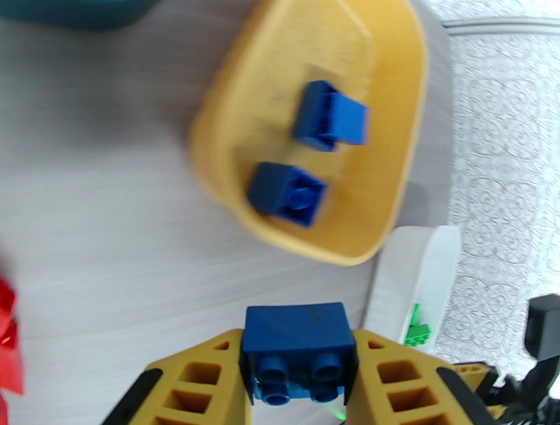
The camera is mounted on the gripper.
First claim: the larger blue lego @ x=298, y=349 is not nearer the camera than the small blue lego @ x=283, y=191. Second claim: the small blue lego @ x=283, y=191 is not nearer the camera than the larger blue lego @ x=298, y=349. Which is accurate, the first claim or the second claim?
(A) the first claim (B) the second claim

B

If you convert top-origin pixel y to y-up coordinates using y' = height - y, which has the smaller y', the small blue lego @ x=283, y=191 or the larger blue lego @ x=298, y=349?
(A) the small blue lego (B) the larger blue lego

B

